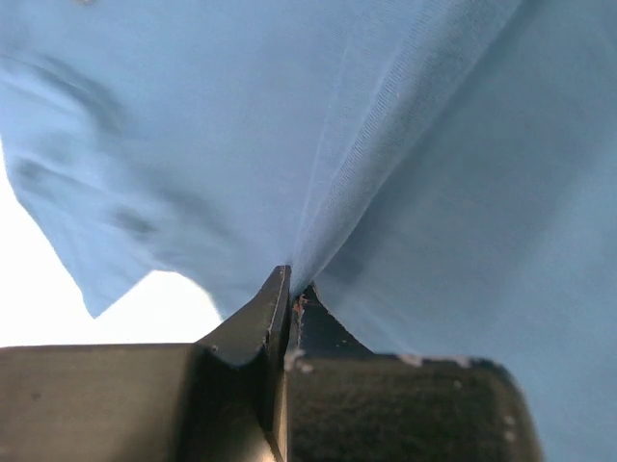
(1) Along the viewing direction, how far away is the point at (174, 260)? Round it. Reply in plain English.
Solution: The camera sees the point at (174, 260) at a depth of 23 centimetres.
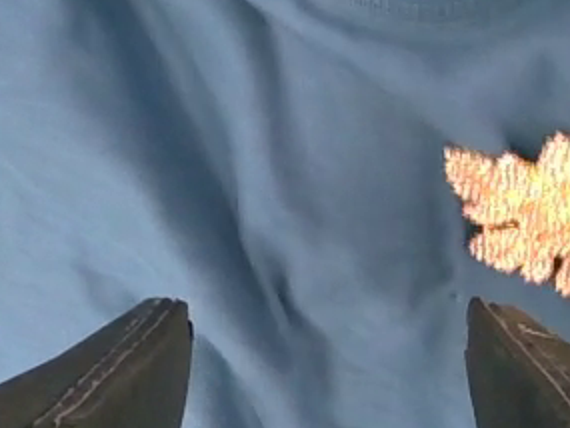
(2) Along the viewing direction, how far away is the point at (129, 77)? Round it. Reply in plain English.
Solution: The camera sees the point at (129, 77) at a depth of 17 centimetres.
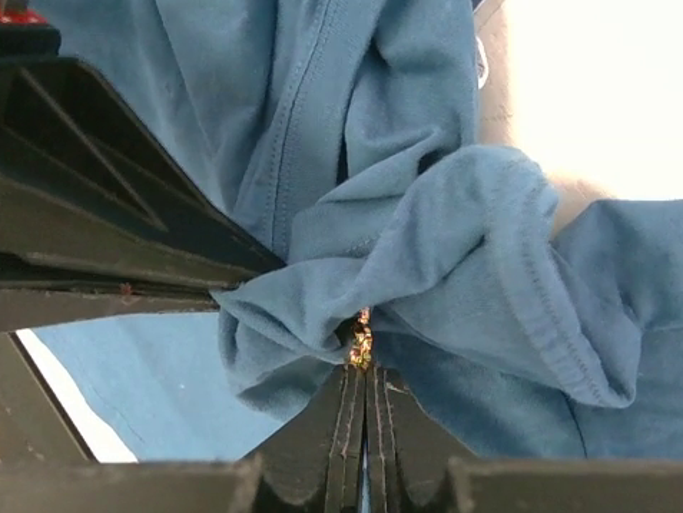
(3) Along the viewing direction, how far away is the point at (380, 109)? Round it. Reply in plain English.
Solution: The camera sees the point at (380, 109) at a depth of 16 centimetres.
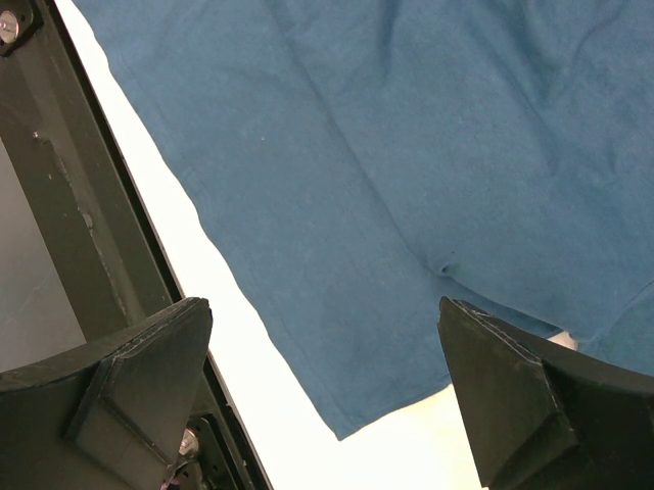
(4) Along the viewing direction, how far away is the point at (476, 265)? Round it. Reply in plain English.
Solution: The camera sees the point at (476, 265) at a depth of 23 centimetres.
